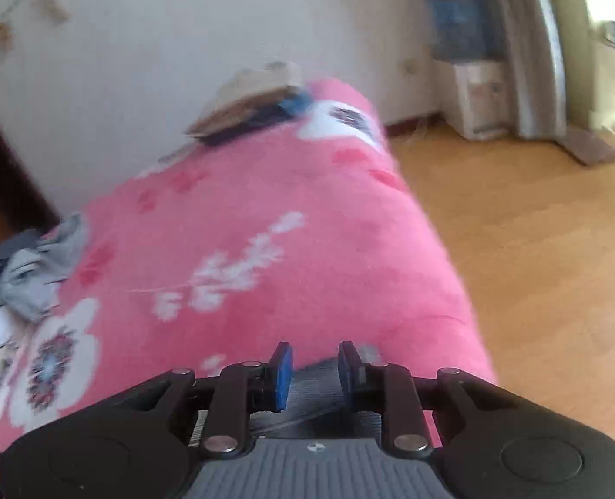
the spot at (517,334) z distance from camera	61 centimeters
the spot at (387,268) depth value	23 centimeters
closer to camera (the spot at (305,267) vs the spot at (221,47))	The spot at (305,267)
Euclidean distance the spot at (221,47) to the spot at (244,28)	13 centimeters
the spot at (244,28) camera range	112 centimeters
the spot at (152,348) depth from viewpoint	26 centimeters
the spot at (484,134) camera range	115 centimeters
